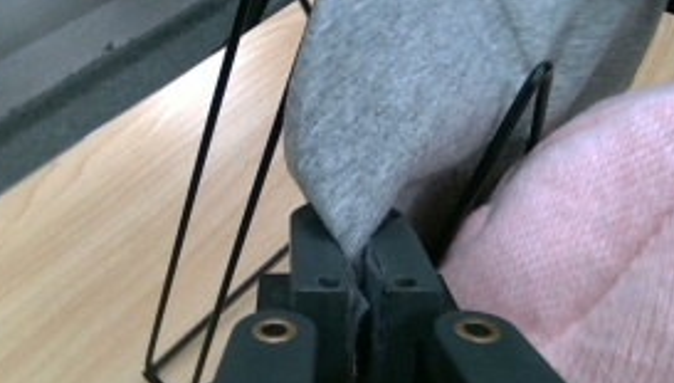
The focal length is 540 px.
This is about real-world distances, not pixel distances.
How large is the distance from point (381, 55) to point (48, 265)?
26.4cm

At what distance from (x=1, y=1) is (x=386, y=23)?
175.1 centimetres

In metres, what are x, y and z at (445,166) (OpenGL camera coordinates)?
(0.025, 0.006, -0.129)

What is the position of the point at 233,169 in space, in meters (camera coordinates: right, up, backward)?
(-0.067, 0.014, -0.341)

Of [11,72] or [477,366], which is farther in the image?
[11,72]

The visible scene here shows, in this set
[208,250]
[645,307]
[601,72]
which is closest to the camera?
[645,307]

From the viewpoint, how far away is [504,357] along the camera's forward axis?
0.066m

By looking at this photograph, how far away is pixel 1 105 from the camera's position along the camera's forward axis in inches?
47.28

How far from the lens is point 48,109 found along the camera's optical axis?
47.17 inches

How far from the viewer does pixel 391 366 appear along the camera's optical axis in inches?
3.20

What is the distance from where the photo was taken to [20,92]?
1229mm

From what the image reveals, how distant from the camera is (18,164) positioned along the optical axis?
3.575 ft

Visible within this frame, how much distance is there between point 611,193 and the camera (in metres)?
0.103

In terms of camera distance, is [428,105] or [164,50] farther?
[164,50]

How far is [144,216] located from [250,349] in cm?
26.9

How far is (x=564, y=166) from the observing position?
0.111 m

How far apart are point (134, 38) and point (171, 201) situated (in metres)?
1.220
